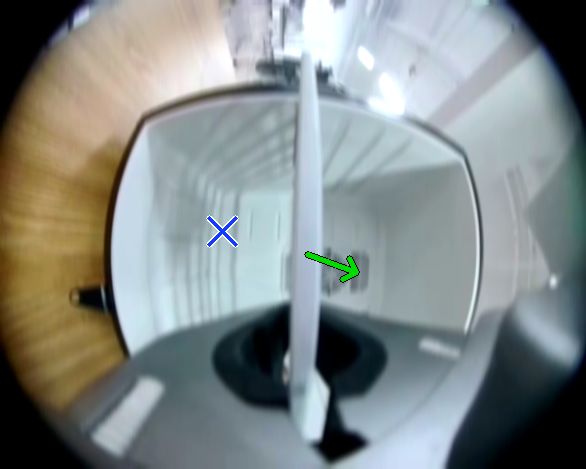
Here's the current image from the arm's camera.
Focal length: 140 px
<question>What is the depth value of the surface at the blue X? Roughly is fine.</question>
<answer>0.27 meters</answer>
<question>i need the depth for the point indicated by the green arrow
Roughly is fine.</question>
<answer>0.28 meters</answer>
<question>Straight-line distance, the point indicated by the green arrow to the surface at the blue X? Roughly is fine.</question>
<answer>0.30 meters</answer>
